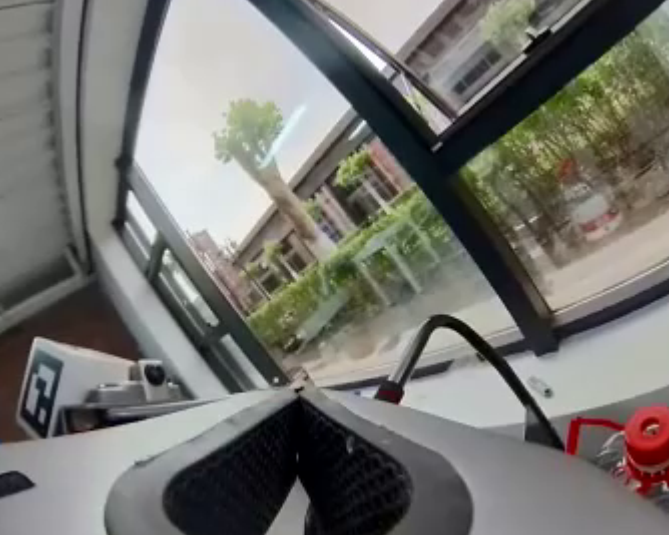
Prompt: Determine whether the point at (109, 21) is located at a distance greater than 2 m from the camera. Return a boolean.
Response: false

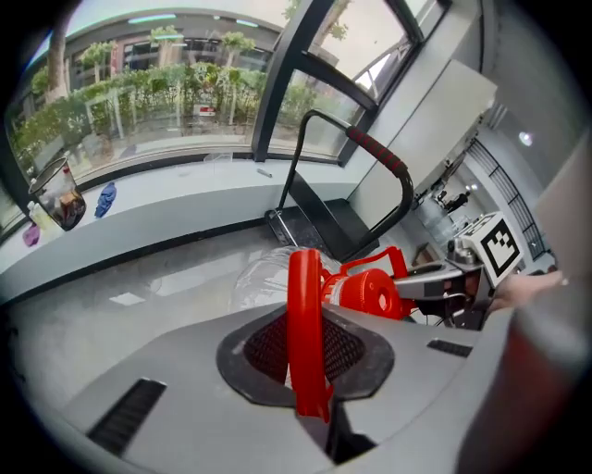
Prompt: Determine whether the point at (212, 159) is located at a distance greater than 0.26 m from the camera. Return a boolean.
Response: true

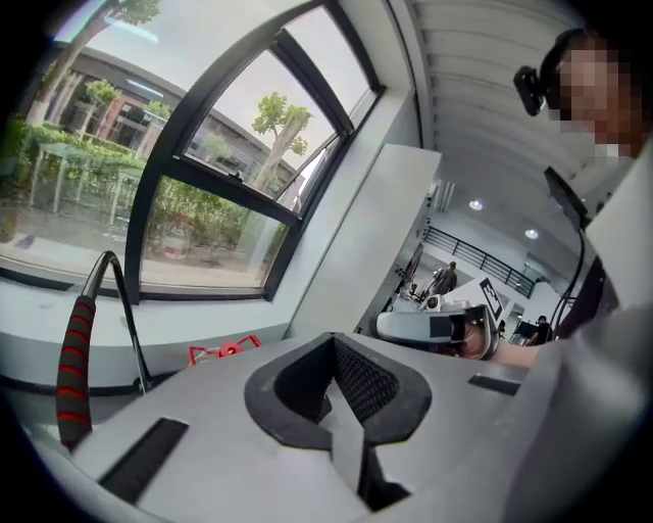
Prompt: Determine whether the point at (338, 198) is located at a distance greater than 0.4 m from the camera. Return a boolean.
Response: true

